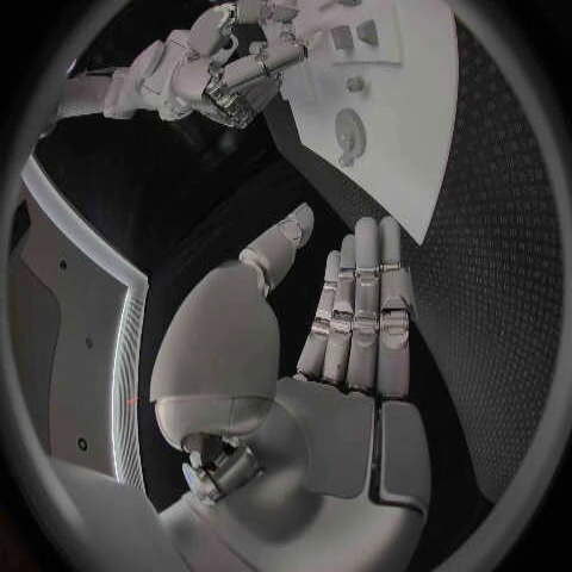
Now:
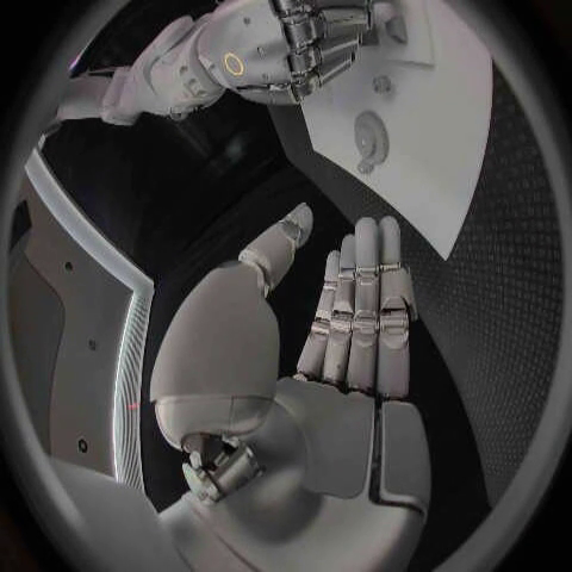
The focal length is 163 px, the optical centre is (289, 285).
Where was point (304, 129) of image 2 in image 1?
[292, 124]
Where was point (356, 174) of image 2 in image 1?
[339, 167]
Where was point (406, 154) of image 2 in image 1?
[381, 147]
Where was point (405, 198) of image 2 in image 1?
[383, 188]
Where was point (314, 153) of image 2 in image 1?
[301, 146]
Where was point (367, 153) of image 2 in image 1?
[347, 147]
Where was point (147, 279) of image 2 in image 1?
[141, 274]
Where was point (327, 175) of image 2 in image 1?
[314, 168]
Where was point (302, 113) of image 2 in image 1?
[290, 109]
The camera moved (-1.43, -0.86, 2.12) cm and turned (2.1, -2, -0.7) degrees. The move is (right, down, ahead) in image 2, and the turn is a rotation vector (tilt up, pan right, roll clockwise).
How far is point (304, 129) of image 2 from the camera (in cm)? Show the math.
Match in image 1: (292, 124)
Lens distortion: small
Without the rotation = (292, 124) rotated by (-2.1, 2, 0.7) degrees = (299, 135)
Disparity in y = 135 − 129 = 6 px, too small to triangulate
Depth ≈ 38.9 cm
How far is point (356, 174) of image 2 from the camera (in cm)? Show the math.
Match in image 1: (339, 167)
Lens distortion: too large to triangulate
Depth ≈ 28.0 cm
